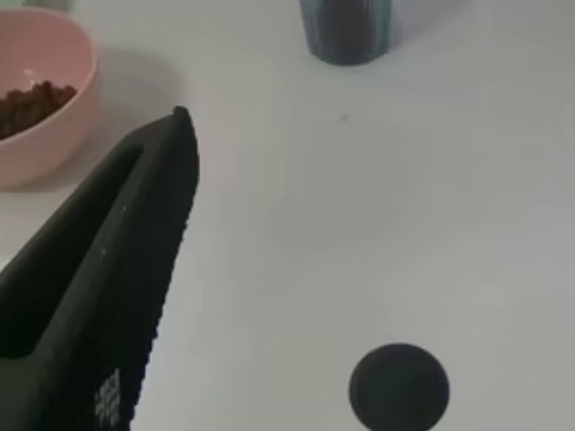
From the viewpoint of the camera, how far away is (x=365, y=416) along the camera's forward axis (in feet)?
1.37

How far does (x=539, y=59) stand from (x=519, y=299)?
0.789 feet

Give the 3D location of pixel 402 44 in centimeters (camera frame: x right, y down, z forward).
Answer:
(10.2, -15.1, 60.7)

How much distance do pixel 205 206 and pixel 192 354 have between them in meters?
0.11

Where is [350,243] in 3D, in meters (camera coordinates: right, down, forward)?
(0.045, 0.019, 0.489)

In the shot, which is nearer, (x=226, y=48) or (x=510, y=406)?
(x=510, y=406)

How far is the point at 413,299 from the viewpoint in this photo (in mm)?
458

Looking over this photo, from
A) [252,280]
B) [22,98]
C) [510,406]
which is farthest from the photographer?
[22,98]

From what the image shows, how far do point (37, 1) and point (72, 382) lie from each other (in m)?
0.68

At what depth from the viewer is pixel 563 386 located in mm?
411

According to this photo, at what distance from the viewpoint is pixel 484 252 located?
47.3 cm

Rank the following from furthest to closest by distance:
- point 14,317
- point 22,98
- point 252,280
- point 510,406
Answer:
1. point 22,98
2. point 252,280
3. point 510,406
4. point 14,317

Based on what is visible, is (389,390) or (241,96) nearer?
(389,390)

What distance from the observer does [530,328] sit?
0.44 m

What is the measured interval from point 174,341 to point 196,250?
67 millimetres

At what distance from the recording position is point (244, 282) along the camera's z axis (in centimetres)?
48.1

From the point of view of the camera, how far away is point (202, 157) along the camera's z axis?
55.2 cm

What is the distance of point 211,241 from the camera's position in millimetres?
503

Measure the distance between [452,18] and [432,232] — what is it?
0.24 m

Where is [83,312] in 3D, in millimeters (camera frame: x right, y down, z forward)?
(-23, 11, 88)

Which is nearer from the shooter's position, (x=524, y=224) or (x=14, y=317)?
(x=14, y=317)

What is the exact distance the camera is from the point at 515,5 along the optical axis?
62.8 cm
